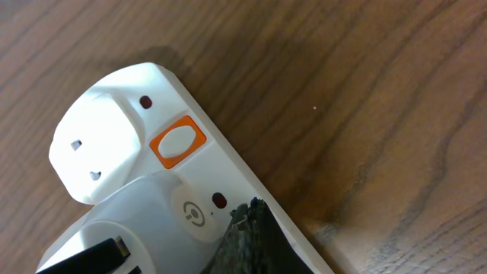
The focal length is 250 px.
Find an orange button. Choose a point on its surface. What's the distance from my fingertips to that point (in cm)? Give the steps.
Where the fingertips would meet: at (240, 226), depth ≈ 9.5 cm
Orange button: at (170, 162), depth ≈ 10.5 cm
Ahead = object depth - fingertip depth = 10.5 - 9.5 = 1.0 cm
Right of the fingertips ≈ -3.0 cm
Down from the fingertips ≈ -2.3 cm
Distance = √(ahead² + right² + down²) = √(1.0² + (-3.0)² + (-2.3)²) = 3.9 cm
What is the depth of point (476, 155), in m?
0.096
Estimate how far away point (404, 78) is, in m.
0.103
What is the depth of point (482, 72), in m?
0.096
